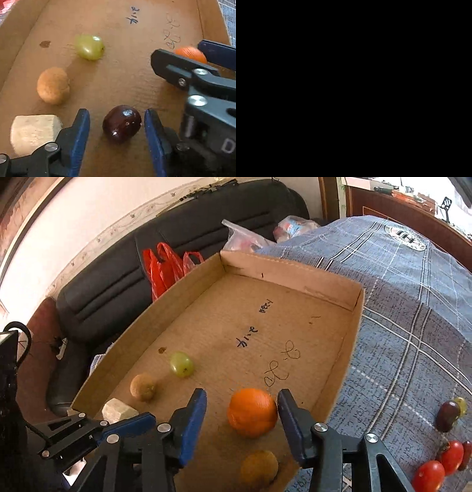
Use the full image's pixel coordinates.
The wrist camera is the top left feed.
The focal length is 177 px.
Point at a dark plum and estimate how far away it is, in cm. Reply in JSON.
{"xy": [121, 128], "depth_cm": 11.4}
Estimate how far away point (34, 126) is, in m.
0.101
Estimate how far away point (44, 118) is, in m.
0.107
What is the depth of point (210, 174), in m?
0.060
